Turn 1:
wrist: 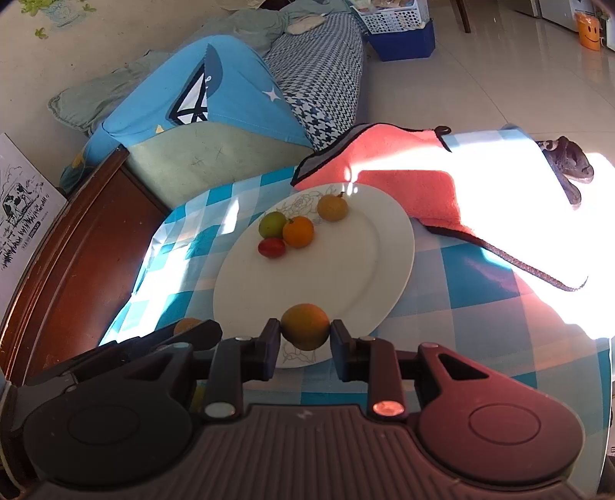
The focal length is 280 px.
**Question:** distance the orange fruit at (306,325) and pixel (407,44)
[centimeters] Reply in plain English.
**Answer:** Taking depth into account, the orange fruit at (306,325) and pixel (407,44) are 172.2 cm apart.

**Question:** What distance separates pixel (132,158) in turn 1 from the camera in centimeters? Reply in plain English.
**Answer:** The z-distance from the camera to pixel (132,158) in turn 1 is 43.8 cm.

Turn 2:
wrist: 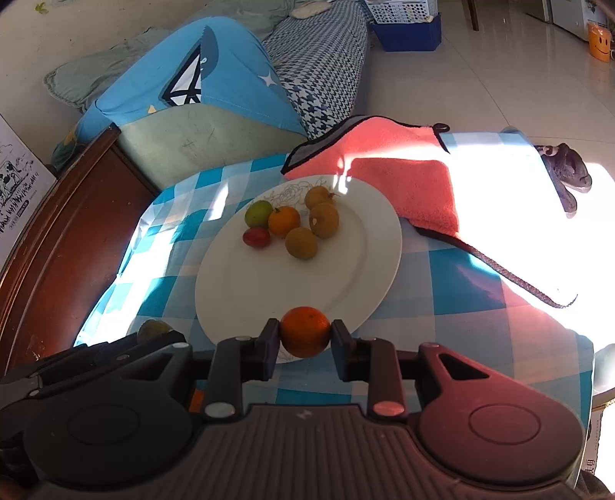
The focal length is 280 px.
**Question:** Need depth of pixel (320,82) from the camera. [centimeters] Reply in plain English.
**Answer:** In camera coordinates, pixel (320,82) has a depth of 51.3 cm.

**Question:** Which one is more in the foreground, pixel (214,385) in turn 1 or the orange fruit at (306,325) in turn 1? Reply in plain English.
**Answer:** Pixel (214,385) in turn 1 and the orange fruit at (306,325) in turn 1 differ in depth, and the closer of them is pixel (214,385) in turn 1.

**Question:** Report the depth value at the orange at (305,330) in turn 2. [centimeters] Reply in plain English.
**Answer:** Measured from the camera, the orange at (305,330) in turn 2 is 12.2 cm away.

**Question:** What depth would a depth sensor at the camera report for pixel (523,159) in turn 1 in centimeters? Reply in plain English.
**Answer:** Along the camera's viewing axis, pixel (523,159) in turn 1 is 22.3 cm out.

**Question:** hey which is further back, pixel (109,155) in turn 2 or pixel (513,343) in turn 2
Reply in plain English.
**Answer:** Ranking pixel (109,155) in turn 2 and pixel (513,343) in turn 2 by depth, the farther comes out as pixel (109,155) in turn 2.

